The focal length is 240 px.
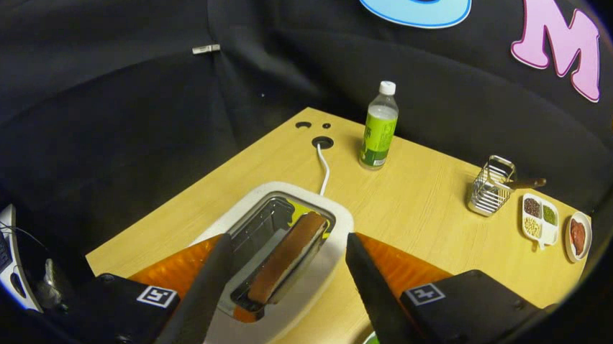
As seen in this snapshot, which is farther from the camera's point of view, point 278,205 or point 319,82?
point 319,82

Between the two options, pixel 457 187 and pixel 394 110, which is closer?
pixel 394 110

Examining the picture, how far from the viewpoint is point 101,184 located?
59.0cm

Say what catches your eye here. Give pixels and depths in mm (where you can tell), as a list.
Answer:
- green bottle (379, 127): 454 mm
- wooden table (424, 202): 451 mm
- orange mat (402, 263): 106 mm
- wire basket (490, 187)
- white toaster (330, 238): 211 mm
- small dish (577, 236)

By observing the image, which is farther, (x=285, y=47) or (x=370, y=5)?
(x=285, y=47)

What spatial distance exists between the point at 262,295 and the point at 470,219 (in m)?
0.463

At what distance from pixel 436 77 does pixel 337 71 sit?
29.6 cm

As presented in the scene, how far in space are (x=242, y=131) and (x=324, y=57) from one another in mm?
521

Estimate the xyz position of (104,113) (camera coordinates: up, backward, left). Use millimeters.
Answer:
(188, -509, 624)

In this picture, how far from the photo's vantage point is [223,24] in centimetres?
63.9

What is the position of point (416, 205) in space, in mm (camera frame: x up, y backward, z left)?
(-83, -448, -226)

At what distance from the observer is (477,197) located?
0.410 metres

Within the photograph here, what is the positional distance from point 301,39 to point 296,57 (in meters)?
0.077

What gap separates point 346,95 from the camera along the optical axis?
0.685m

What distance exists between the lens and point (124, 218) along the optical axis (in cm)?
71.1

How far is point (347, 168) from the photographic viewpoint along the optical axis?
1.770 ft

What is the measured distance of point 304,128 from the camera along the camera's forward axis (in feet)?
2.221

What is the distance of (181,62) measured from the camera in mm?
642
